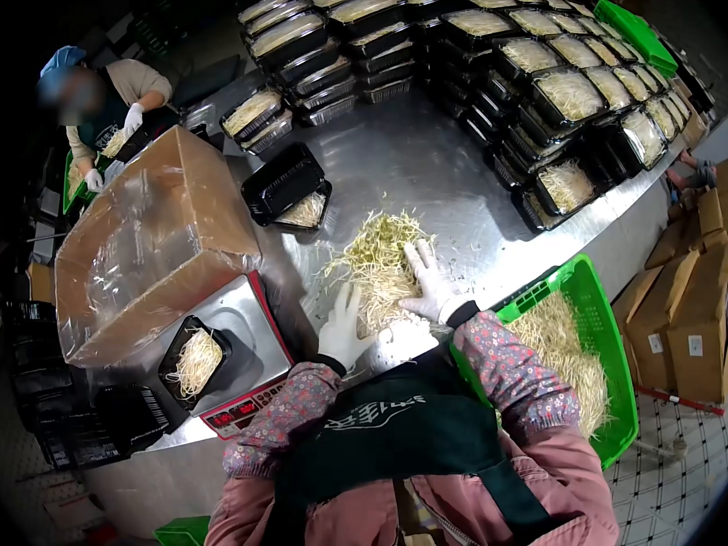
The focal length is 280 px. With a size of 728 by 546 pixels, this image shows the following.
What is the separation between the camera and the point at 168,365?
1.566ft

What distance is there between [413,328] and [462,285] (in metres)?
0.14

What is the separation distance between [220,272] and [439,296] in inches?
16.88

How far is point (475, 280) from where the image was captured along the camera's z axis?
0.60m

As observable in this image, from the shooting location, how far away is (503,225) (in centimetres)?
61.0

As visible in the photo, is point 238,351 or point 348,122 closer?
point 238,351

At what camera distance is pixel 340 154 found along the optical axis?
28.20 inches

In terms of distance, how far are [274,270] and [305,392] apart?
0.50m

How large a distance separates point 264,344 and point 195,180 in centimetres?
38.4

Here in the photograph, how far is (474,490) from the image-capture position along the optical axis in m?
0.19

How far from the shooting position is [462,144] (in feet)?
2.19

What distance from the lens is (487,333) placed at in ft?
1.28

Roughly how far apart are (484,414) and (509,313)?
0.942ft

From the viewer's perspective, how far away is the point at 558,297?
25.19 inches

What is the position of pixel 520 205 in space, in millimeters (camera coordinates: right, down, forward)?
(386, -166, 600)

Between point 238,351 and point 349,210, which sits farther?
point 349,210

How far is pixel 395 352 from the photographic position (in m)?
0.58

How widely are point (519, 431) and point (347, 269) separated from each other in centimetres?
46.8

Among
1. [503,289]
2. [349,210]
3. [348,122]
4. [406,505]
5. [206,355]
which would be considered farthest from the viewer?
[348,122]

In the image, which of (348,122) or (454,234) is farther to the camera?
(348,122)

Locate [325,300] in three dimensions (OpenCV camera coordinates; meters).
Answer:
(-0.085, 0.060, 0.612)

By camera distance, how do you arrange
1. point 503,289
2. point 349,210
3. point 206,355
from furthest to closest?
point 349,210 → point 503,289 → point 206,355

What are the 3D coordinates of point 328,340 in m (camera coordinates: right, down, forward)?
(-0.065, 0.124, 0.503)
